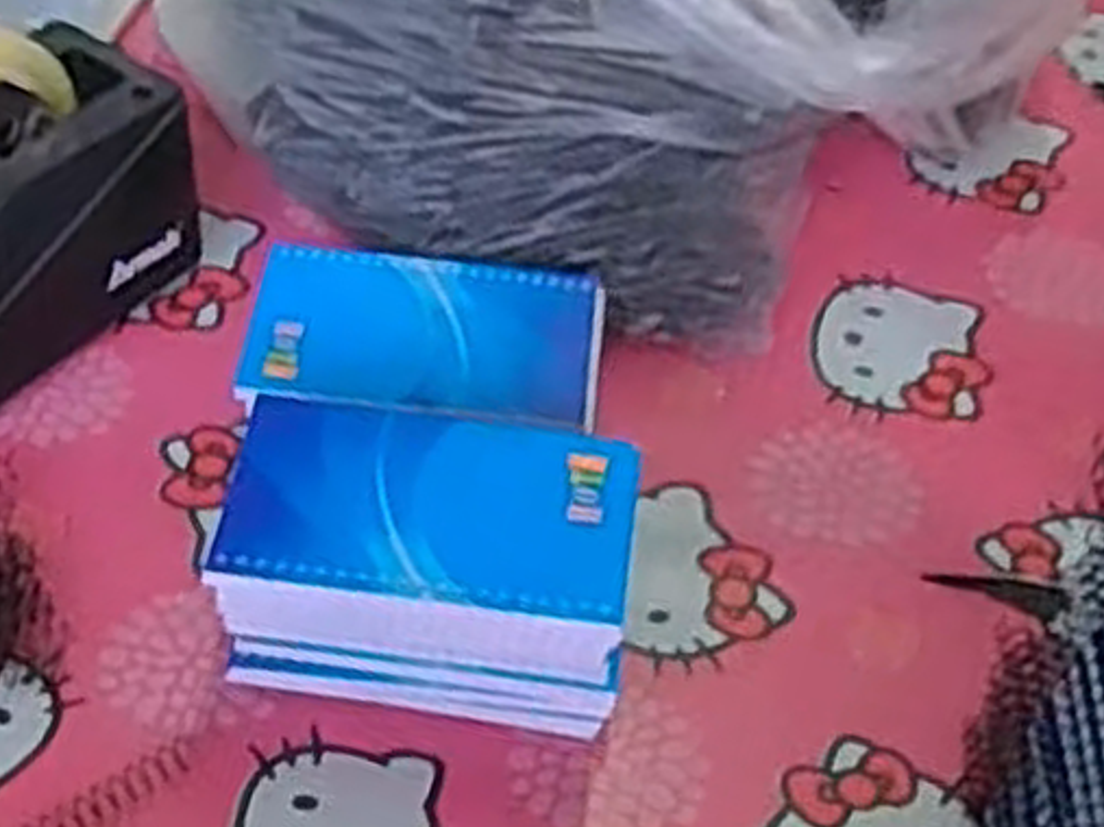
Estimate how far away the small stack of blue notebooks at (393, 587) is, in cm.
53.6
